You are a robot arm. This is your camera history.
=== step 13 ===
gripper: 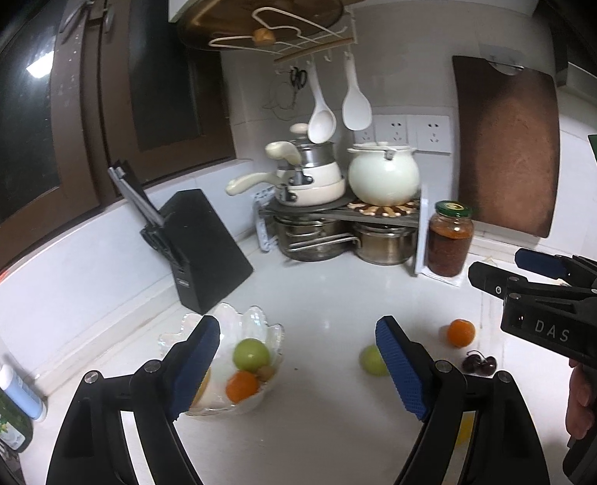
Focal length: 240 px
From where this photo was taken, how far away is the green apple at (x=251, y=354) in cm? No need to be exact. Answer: ~27 cm.
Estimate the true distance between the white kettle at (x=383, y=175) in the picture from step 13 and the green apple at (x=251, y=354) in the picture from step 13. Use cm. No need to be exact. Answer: ~39 cm.
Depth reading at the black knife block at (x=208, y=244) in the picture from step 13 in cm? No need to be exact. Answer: ~42 cm.
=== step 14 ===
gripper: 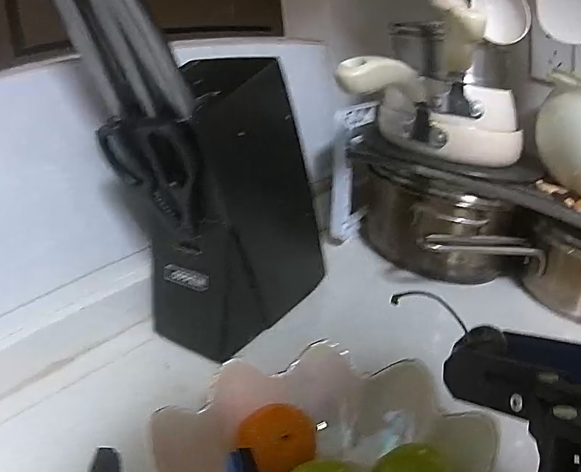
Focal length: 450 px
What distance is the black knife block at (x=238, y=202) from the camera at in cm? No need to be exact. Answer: ~31 cm.
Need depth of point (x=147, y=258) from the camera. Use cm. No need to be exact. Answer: ~40 cm.
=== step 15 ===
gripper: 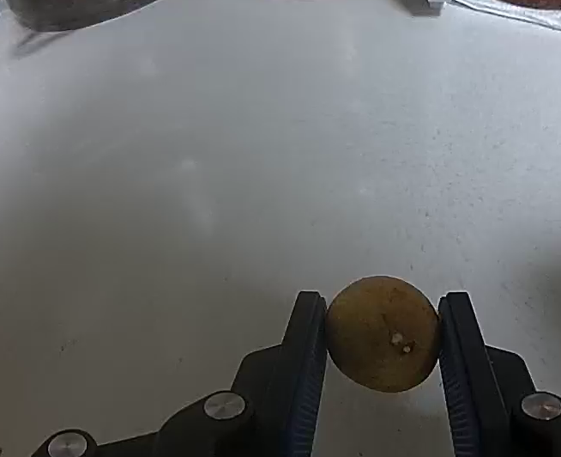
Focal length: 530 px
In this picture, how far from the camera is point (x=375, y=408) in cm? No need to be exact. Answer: ~15 cm.
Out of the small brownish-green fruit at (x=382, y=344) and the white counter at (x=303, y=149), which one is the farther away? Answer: The white counter.
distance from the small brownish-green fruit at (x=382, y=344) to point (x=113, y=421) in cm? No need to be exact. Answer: ~11 cm.
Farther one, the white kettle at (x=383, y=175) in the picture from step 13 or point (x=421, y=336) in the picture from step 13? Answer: The white kettle at (x=383, y=175) in the picture from step 13.
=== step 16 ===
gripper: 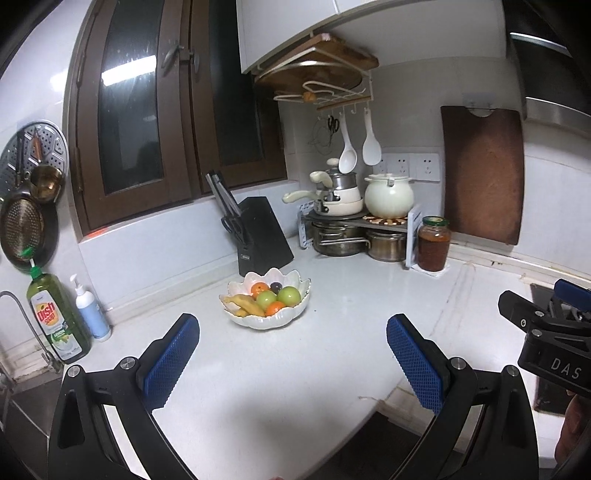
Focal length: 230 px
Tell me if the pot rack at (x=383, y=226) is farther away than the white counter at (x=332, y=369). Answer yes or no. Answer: Yes.
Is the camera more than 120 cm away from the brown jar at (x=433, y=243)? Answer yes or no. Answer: No.
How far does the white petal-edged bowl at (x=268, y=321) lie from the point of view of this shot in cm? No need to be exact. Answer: ~41 cm.
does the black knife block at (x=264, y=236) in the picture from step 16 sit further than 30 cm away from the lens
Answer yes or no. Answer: Yes.
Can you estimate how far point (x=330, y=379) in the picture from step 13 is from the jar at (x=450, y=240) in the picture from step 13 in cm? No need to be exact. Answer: ~33 cm.
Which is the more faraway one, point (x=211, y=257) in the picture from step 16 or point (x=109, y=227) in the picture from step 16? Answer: Point (x=211, y=257) in the picture from step 16.
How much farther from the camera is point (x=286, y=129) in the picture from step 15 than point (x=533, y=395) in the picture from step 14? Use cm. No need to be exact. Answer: 13 cm.
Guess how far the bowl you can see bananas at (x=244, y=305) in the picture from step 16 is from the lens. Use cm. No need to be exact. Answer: ~42 cm.
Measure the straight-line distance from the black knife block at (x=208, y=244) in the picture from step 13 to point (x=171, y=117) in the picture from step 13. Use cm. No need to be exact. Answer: ~35 cm.
